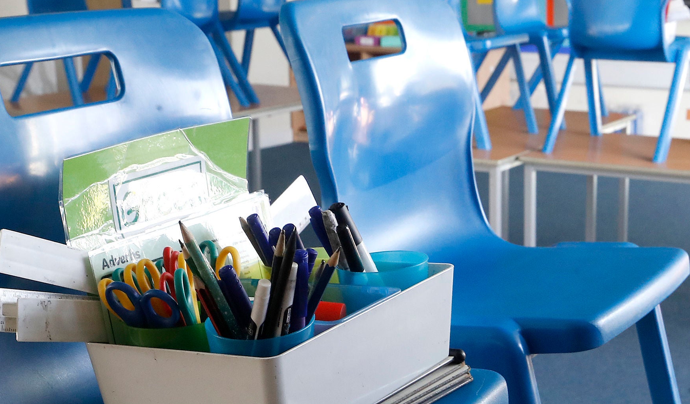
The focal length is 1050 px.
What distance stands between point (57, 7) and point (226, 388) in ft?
16.0

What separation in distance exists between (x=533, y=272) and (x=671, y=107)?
2.07m

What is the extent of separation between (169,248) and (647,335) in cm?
75

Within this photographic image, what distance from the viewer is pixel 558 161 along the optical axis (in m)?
3.15

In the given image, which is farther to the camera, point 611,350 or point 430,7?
point 611,350

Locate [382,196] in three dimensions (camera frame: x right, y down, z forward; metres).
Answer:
(0.05, -0.01, 1.32)

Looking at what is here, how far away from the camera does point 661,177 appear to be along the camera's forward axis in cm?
292

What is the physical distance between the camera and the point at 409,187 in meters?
1.38

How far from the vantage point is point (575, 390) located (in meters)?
2.73

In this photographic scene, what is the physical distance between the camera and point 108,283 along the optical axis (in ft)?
2.53

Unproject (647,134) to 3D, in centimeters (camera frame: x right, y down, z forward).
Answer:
(185, -41, 625)

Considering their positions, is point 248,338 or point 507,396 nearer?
point 248,338

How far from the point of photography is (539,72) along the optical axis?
13.0ft

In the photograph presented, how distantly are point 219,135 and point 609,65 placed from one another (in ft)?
18.9

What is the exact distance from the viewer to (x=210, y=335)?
713 millimetres

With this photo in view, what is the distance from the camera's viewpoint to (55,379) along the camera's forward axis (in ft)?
2.83

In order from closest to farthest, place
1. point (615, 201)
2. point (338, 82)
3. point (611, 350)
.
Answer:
point (338, 82) < point (611, 350) < point (615, 201)

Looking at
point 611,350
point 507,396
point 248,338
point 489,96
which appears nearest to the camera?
point 248,338

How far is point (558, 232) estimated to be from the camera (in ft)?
14.5

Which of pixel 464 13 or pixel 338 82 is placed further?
pixel 464 13

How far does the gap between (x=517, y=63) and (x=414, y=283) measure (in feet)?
10.5

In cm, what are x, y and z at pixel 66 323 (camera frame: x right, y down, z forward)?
(-19, 9, 77)

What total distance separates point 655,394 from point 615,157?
1914 mm
